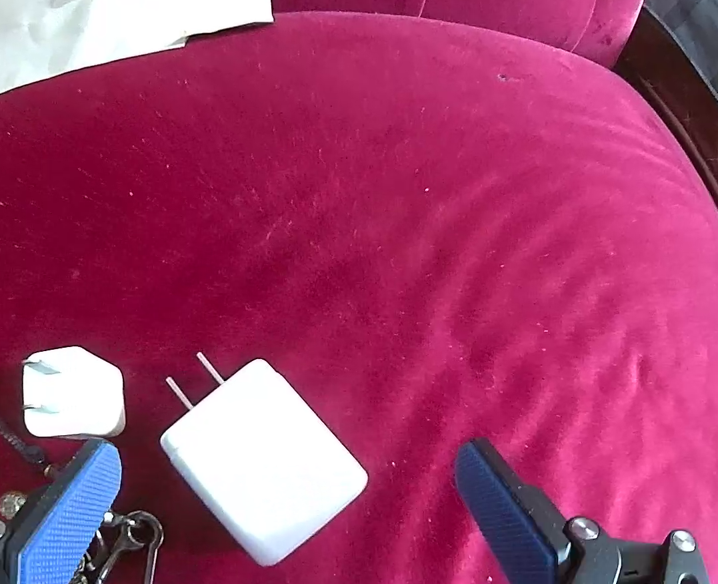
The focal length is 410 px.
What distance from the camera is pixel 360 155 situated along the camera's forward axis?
0.616 ft

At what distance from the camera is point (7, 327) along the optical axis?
124 mm

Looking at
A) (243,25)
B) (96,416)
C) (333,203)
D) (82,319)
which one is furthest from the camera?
(243,25)

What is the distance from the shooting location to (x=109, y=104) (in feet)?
0.603

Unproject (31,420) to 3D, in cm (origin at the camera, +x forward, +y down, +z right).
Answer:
(9.2, 3.9, -10.0)

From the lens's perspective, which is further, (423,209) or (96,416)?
(423,209)

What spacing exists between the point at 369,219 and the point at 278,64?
0.123 meters

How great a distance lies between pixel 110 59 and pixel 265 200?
0.174 m

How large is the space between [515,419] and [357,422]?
64mm

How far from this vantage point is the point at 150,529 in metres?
0.106

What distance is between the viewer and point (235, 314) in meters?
0.146

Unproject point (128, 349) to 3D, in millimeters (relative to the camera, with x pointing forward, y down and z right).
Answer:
(133, 20, -84)

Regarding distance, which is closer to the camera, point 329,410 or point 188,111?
point 329,410

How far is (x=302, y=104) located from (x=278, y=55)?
5.4cm

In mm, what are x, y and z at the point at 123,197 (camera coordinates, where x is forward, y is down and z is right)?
(159, -44, -103)

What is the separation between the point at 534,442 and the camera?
0.485ft

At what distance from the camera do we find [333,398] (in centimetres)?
14.0

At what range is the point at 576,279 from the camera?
18.4 cm

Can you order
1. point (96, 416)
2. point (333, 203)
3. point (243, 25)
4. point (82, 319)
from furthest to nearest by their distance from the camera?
1. point (243, 25)
2. point (333, 203)
3. point (82, 319)
4. point (96, 416)

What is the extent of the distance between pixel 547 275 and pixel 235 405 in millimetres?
149

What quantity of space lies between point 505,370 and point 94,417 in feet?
0.490

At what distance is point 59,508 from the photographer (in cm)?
6.1

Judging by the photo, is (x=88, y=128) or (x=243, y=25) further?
(x=243, y=25)
